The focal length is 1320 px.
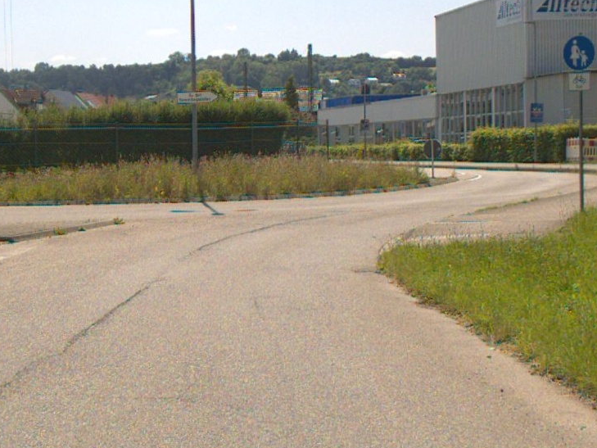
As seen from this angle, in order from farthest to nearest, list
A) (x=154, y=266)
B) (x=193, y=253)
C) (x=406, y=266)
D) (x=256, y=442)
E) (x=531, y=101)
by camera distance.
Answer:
(x=531, y=101) > (x=193, y=253) > (x=154, y=266) > (x=406, y=266) > (x=256, y=442)

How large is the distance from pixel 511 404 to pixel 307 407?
1.29 meters

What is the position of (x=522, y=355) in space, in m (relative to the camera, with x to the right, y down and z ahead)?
(1.73, 0.97, 10.56)

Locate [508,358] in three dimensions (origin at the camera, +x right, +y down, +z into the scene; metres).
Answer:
(1.61, 0.99, 10.48)

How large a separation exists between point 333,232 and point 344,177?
12.2 m

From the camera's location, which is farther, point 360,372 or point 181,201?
point 181,201

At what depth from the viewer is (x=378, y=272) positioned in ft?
60.5

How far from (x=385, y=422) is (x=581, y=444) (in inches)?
44.5

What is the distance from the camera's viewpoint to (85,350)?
34.9 ft

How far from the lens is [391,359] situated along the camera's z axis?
1038 cm

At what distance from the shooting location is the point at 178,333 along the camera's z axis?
1162 centimetres

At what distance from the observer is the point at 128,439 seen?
726 centimetres

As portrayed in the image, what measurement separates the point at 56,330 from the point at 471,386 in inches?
170

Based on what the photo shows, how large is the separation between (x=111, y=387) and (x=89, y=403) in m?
0.67

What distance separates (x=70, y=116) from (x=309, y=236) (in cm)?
2284

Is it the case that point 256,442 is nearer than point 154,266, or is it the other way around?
point 256,442

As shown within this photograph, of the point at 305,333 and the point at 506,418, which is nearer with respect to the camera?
the point at 506,418

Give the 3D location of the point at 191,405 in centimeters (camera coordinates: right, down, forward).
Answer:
(-67, 107, 827)

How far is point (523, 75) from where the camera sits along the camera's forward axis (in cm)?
7472

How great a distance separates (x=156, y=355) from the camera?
10361 millimetres

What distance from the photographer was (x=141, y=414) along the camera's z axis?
785 centimetres

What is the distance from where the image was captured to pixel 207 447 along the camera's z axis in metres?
7.08

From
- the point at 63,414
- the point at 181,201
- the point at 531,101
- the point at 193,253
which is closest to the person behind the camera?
the point at 63,414
